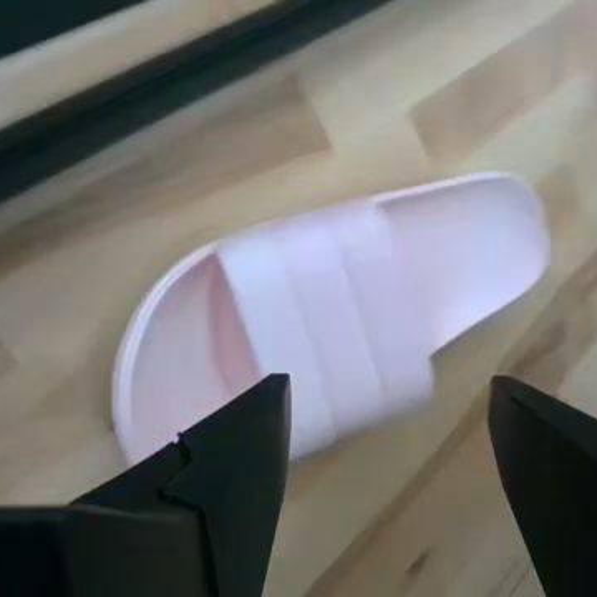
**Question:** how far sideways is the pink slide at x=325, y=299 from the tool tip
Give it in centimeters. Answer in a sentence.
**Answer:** With respect to the gripper tips, the lateral displacement of the pink slide at x=325, y=299 is 1.8 cm left.

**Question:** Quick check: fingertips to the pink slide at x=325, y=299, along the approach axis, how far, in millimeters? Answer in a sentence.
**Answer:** The approach-axis offset between the TCP and the pink slide at x=325, y=299 is 112 mm.

